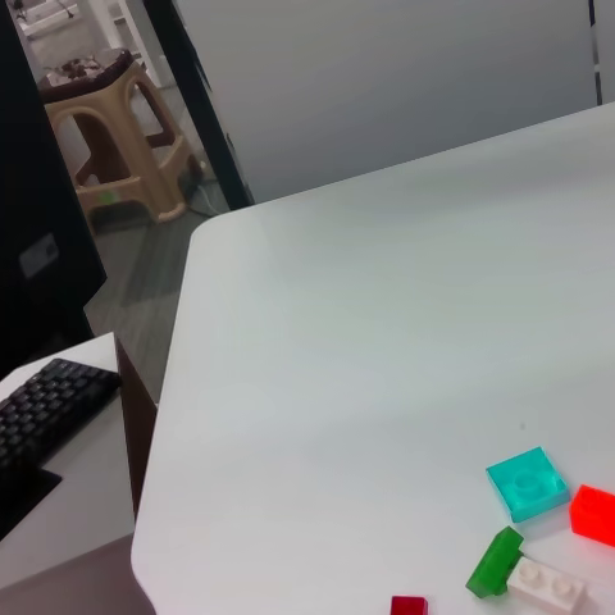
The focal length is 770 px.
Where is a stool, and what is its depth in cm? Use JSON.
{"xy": [112, 96], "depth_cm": 217.2}
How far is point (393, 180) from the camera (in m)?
0.709
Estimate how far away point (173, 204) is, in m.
2.356
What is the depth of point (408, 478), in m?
0.429
